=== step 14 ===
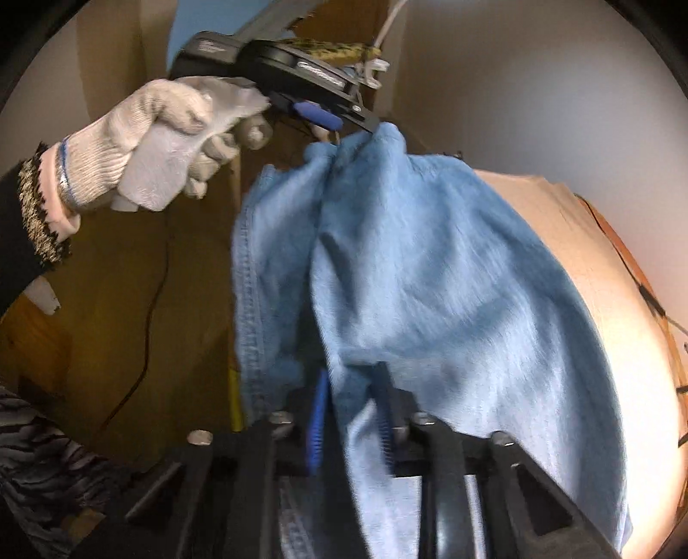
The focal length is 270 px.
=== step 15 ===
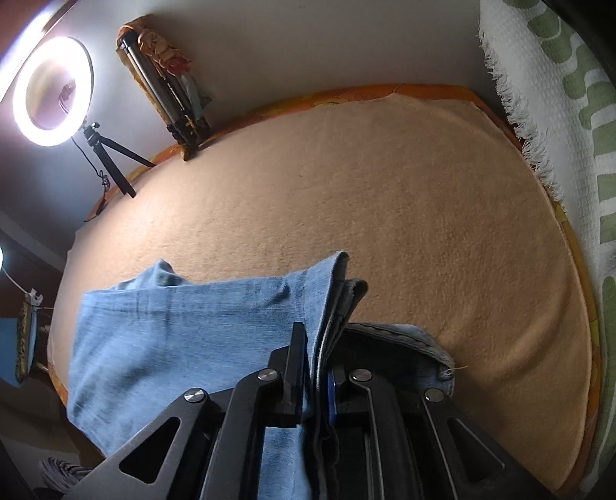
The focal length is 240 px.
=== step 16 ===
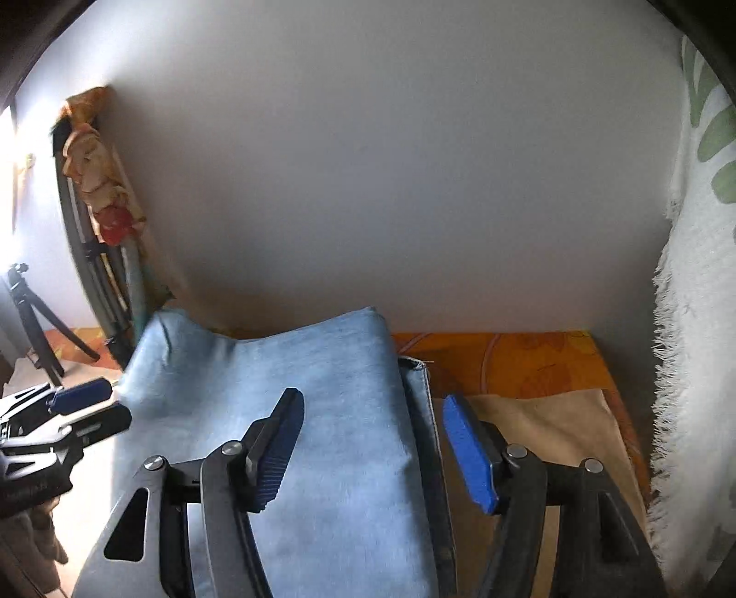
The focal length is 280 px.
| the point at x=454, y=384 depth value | 244 mm. |
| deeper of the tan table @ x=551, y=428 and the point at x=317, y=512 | The tan table @ x=551, y=428. |
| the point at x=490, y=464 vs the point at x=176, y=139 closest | The point at x=490, y=464. |
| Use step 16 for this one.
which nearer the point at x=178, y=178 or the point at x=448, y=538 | The point at x=448, y=538. |
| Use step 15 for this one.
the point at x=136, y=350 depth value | 180 mm. |
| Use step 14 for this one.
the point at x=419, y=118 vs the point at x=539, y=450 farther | The point at x=419, y=118. |
